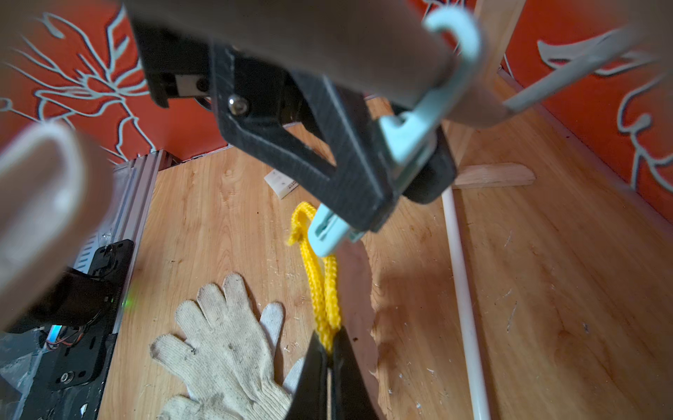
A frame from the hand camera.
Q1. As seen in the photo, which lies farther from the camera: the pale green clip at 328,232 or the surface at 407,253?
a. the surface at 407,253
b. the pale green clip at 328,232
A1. a.

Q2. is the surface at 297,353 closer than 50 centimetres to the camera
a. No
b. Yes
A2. b.

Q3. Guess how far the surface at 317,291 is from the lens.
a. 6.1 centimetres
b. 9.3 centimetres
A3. b.

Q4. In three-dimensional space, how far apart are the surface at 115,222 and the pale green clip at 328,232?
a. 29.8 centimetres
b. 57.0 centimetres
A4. b.

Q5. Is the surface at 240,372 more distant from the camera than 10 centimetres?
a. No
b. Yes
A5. b.

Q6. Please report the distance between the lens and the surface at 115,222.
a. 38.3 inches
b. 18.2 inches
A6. b.

